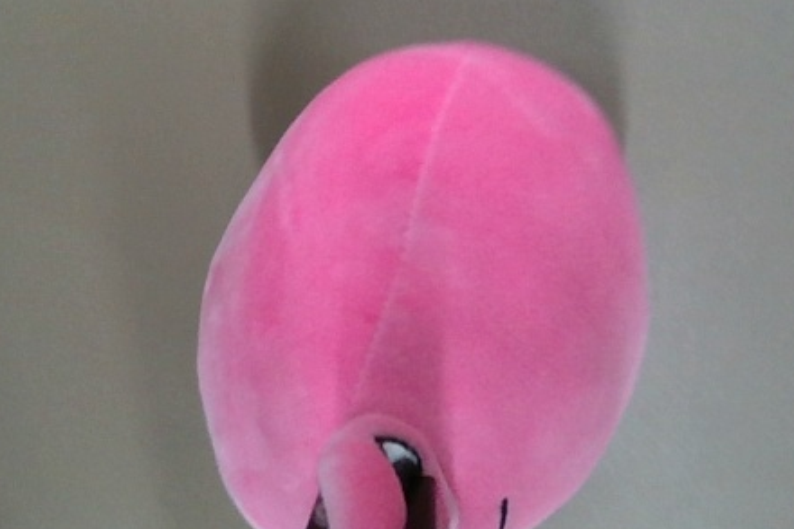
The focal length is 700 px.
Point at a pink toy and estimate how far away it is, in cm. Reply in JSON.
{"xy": [426, 278], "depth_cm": 18.5}
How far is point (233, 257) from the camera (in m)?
0.203
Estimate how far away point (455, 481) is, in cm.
17.3
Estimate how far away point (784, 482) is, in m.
0.311
